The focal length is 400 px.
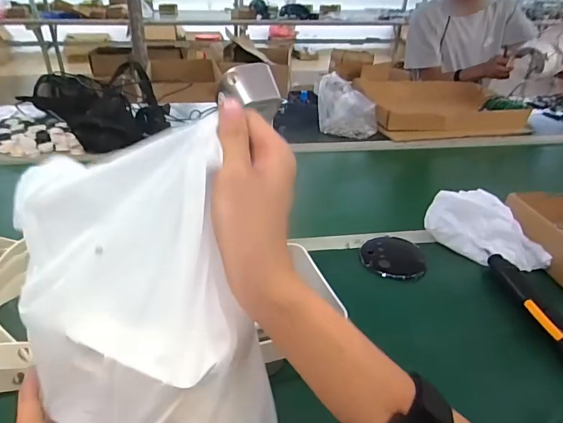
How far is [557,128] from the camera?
1375mm

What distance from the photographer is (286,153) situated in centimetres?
27.3

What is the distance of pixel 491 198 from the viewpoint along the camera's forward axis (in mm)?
712

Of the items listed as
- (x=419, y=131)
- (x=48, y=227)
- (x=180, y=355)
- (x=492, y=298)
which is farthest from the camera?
(x=419, y=131)

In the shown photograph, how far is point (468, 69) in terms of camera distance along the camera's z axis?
1477 mm

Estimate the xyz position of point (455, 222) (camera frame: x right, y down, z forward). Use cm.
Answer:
(28.7, 2.0, 68.5)

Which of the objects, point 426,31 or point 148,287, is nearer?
point 148,287

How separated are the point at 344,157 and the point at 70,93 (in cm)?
82.7

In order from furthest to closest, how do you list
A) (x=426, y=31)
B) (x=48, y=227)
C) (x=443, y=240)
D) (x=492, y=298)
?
(x=426, y=31) → (x=443, y=240) → (x=492, y=298) → (x=48, y=227)

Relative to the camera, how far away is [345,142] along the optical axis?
114.8 centimetres

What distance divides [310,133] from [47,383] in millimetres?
1043

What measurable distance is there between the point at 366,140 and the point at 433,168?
33.99 inches

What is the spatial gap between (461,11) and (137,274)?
1.623m

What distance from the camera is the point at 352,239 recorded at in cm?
71.1

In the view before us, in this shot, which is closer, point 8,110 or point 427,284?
point 427,284

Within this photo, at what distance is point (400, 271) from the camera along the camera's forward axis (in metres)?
0.632

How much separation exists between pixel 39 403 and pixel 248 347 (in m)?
0.159

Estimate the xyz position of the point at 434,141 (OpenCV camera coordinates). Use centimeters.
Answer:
(41.6, -18.8, 113.9)

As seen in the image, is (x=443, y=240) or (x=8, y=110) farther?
(x=8, y=110)

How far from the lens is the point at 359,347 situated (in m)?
0.257

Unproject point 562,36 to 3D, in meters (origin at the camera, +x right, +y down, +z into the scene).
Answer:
(0.838, -0.522, 1.298)

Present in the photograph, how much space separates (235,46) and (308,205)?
1.393 meters

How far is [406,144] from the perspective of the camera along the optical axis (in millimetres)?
1132
